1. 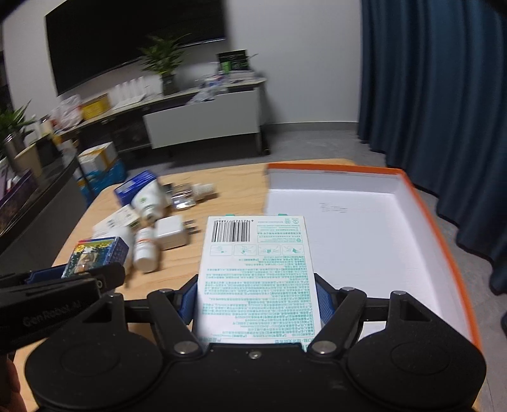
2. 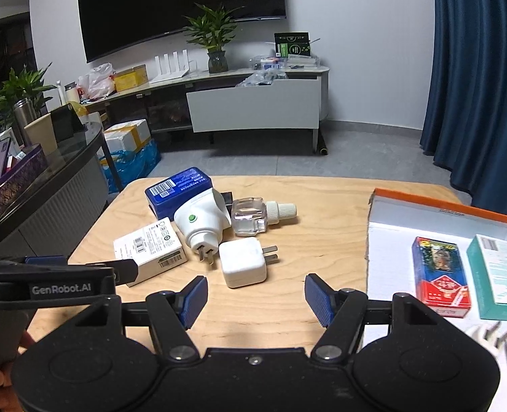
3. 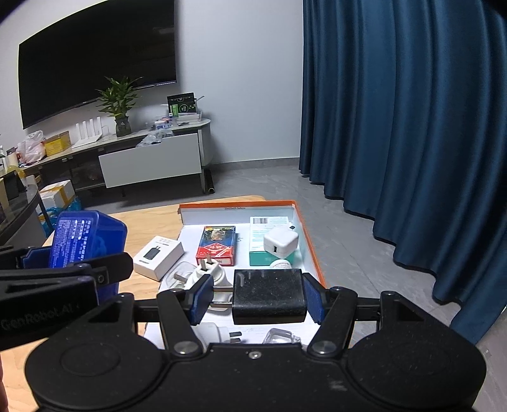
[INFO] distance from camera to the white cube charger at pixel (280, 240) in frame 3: 12.7 in
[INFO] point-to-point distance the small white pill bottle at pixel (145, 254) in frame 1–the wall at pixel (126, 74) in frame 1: 62.5 in
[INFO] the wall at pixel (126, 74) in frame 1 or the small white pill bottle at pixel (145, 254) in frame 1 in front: the small white pill bottle
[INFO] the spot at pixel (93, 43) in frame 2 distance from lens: 46.6 in
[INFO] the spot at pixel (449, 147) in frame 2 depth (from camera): 39.9 in
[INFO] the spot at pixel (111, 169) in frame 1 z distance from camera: 46.3 in
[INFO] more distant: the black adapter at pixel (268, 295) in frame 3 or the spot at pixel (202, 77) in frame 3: the spot at pixel (202, 77) in frame 3
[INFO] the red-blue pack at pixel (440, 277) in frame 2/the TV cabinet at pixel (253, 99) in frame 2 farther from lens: the TV cabinet
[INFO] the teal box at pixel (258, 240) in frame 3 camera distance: 14.5 in
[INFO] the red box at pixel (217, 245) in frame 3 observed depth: 14.9 in
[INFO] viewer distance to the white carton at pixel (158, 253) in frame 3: 13.8 in
